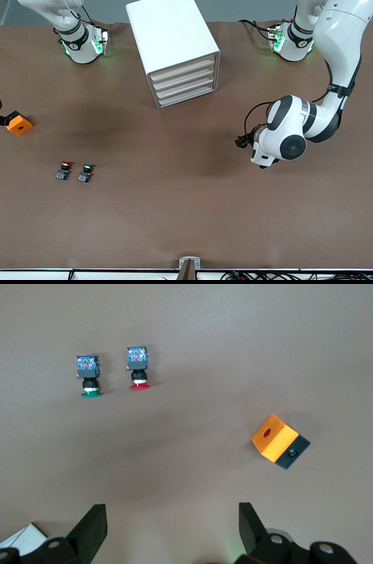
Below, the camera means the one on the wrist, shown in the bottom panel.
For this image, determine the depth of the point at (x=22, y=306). 0.409m
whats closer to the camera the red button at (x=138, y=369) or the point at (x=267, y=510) The red button at (x=138, y=369)
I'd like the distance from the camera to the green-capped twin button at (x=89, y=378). 0.433m
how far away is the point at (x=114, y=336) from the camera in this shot 0.428m
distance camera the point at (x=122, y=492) 0.548m
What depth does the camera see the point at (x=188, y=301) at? 0.407m
